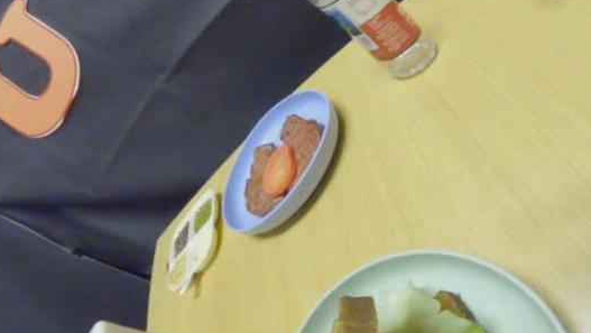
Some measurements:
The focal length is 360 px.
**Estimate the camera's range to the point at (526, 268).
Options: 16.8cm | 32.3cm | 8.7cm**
16.8cm

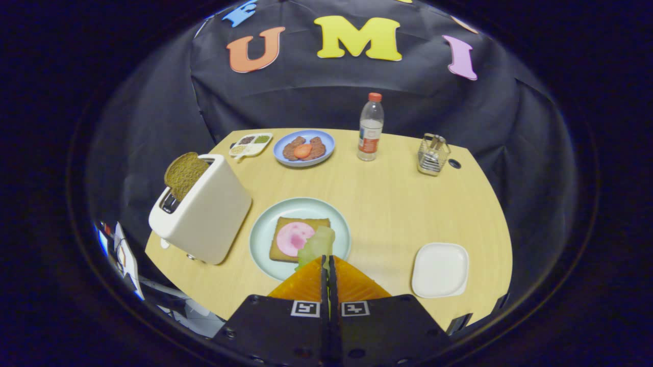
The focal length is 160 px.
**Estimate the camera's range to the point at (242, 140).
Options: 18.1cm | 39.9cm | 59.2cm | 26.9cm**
59.2cm

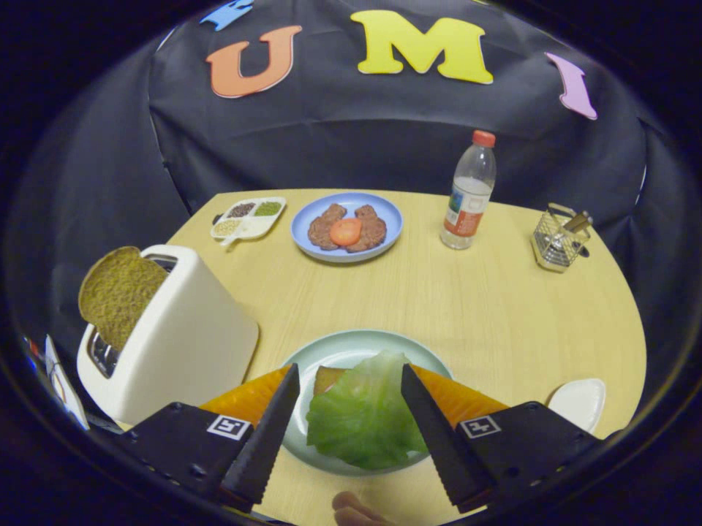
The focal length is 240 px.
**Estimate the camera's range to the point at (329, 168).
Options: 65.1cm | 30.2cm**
65.1cm

